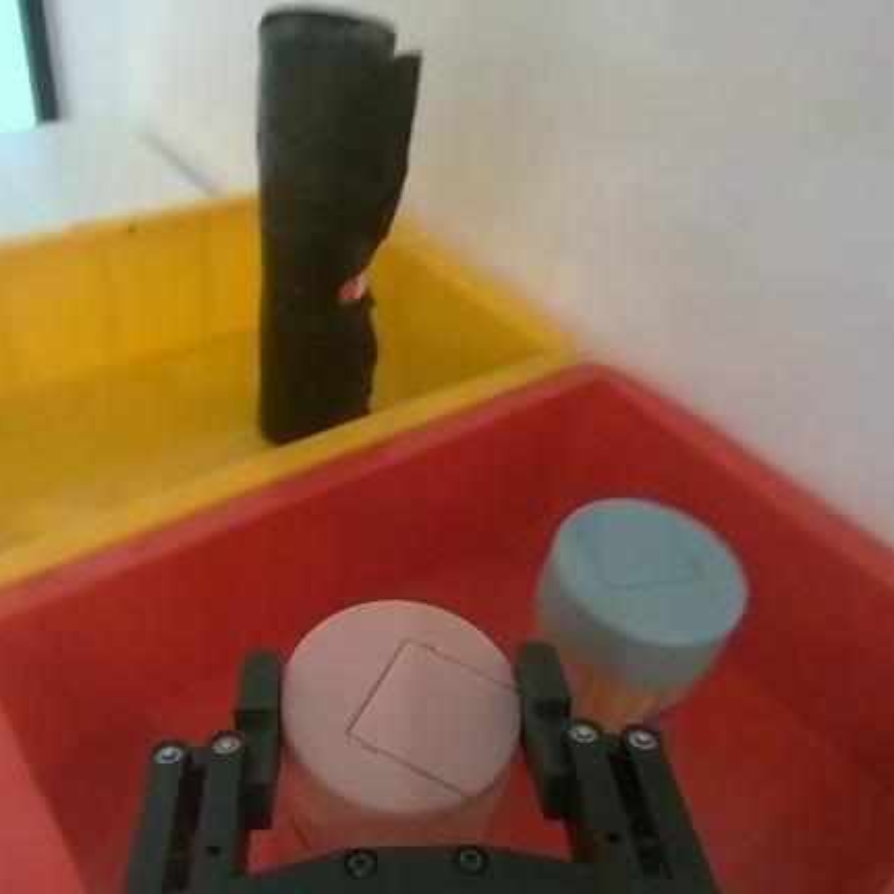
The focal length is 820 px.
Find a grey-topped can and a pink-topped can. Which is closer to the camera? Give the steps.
Grey-topped can: at (639, 592), depth ≈ 19.6 cm
Pink-topped can: at (401, 716), depth ≈ 16.2 cm
Comparison: 16.2 < 19.6
Closer to the camera: pink-topped can
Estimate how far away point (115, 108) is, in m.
0.642
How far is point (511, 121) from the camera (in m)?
0.311
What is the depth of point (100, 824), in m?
0.226
